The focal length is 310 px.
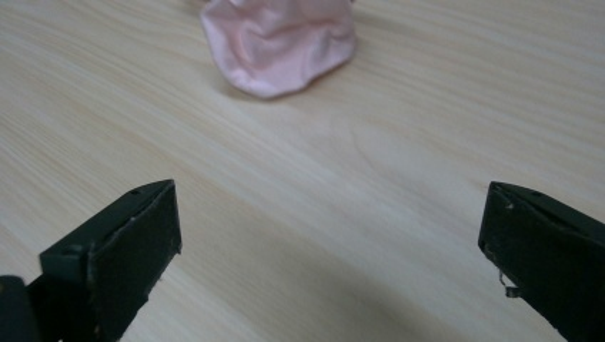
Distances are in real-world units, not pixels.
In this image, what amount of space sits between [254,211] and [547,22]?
22.6 centimetres

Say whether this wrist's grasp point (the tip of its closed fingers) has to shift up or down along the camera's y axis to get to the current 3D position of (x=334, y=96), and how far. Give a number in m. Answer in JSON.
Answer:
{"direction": "up", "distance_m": 0.052}

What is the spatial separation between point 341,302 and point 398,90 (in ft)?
0.413

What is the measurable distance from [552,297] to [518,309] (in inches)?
3.22

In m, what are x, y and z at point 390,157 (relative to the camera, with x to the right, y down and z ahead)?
(0.048, -0.007, 0.168)

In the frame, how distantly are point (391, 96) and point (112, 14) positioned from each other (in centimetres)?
22.7

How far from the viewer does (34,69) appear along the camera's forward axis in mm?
223

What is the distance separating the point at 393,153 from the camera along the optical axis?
0.169m

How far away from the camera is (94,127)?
195 millimetres

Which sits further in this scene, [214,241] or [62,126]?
[62,126]

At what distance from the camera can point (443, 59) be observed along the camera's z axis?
197mm

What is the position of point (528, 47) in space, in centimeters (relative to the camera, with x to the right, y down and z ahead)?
(14.4, -7.8, 19.5)

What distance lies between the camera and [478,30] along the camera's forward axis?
205mm

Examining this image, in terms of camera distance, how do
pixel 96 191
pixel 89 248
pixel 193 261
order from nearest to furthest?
pixel 89 248, pixel 193 261, pixel 96 191

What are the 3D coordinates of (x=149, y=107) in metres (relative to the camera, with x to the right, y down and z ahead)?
(-0.098, -0.041, 0.198)

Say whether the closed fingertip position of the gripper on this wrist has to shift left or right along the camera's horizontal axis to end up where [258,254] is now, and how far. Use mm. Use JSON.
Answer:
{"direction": "left", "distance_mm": 30}

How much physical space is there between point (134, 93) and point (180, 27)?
0.065 meters

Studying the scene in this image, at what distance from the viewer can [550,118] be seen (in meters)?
0.171

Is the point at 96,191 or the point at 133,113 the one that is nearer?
the point at 96,191

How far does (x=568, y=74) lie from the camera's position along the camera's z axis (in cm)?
18.3

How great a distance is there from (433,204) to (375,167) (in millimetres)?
34

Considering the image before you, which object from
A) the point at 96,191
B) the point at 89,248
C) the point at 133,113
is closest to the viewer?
the point at 89,248

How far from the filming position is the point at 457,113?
0.177 metres

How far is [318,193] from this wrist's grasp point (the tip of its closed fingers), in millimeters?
50

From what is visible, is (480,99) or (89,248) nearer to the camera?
(89,248)

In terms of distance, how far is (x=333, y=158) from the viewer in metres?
0.171

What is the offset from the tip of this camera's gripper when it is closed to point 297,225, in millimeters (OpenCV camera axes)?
(-11, 21, 43)
